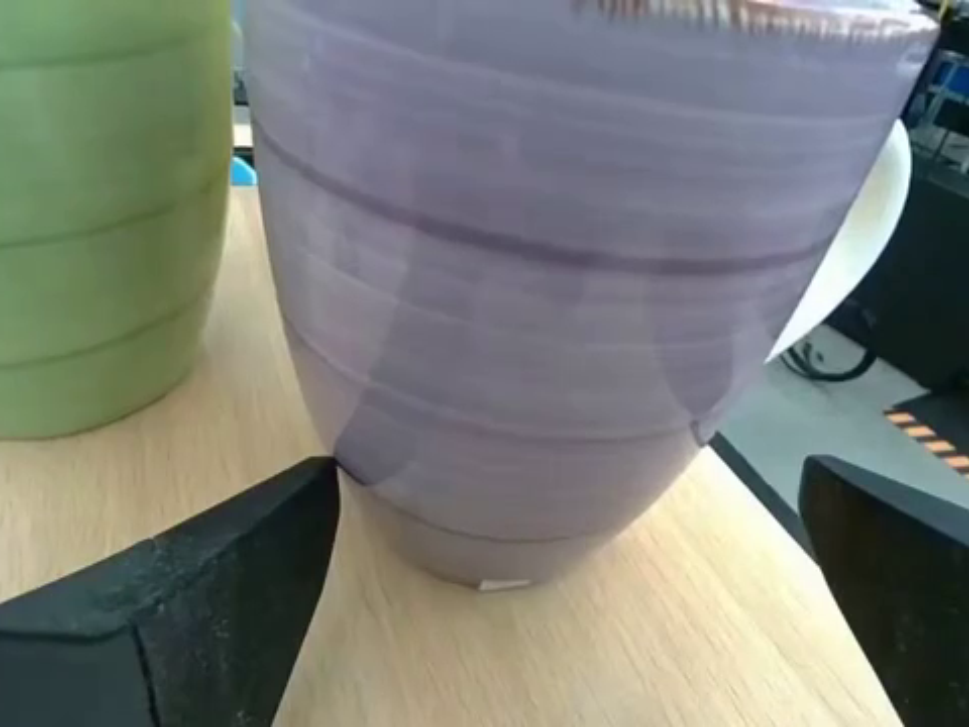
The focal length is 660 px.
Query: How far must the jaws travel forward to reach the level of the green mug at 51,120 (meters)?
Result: Looks like 0.012 m.
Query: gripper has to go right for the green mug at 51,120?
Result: No.
